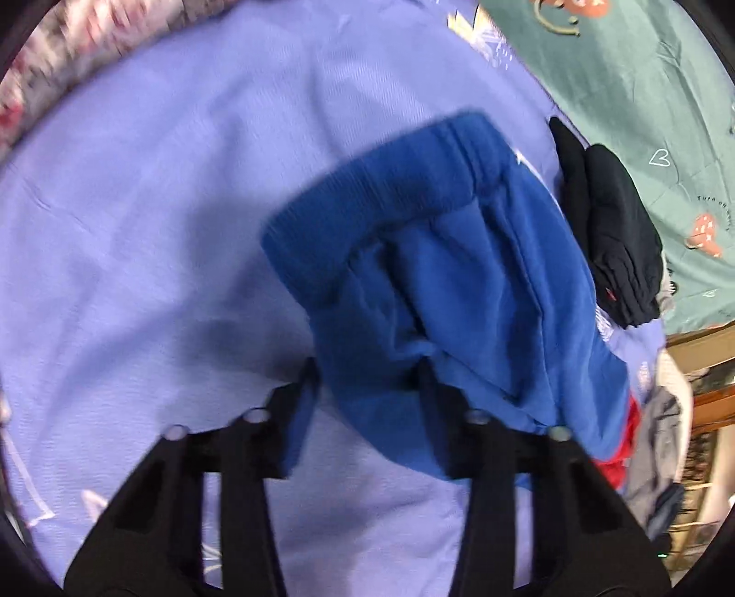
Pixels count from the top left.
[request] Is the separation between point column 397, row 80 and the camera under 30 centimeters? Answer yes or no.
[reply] Yes.
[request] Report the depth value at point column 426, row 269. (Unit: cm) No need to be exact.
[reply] ~12 centimeters.
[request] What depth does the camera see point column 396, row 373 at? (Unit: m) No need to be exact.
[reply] ~0.11 meters.
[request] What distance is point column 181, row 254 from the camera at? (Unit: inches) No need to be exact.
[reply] ~4 inches.
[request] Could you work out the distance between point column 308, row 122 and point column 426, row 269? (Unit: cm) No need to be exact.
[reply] ~10 centimeters.
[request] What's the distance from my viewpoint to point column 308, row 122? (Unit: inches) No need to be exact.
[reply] ~5 inches.
